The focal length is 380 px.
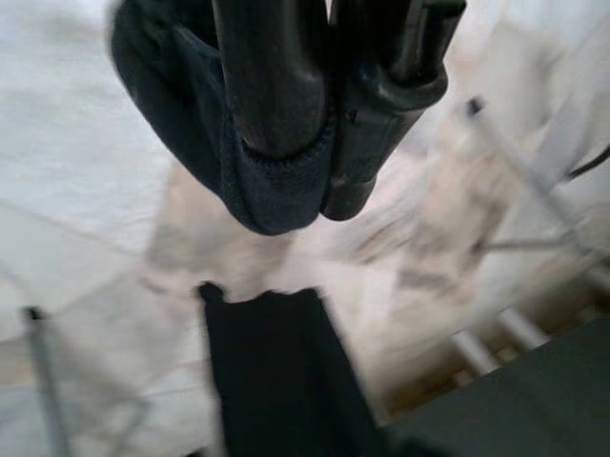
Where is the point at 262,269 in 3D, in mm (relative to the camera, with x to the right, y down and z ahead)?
(-96, 85, 879)

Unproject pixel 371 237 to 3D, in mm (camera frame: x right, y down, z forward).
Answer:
(163, 11, 936)

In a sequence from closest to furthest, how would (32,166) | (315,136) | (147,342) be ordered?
1. (315,136)
2. (32,166)
3. (147,342)

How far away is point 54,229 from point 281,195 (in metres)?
0.772

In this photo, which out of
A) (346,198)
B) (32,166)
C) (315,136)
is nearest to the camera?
(315,136)

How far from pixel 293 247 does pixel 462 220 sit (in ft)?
1.528

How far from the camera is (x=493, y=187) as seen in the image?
3.210 feet

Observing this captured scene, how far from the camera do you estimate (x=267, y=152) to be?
0.064 metres

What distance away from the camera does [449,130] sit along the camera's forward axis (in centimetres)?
85.6

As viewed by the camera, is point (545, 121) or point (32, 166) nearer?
point (32, 166)

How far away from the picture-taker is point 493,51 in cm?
79.8

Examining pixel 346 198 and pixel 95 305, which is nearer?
pixel 346 198

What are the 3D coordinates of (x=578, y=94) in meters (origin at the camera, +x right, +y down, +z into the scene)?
(0.661, -0.333, 0.918)

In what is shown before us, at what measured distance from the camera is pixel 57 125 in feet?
2.032

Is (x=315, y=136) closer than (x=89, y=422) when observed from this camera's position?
Yes

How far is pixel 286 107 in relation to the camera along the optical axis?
0.190 ft

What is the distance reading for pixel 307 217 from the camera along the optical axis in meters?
0.088

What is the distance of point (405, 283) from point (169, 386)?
67.8cm

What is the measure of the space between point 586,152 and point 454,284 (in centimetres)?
49.6

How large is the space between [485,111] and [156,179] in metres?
0.720

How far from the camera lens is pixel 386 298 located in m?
1.063

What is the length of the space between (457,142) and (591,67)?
14.48 inches

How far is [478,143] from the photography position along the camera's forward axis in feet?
2.943
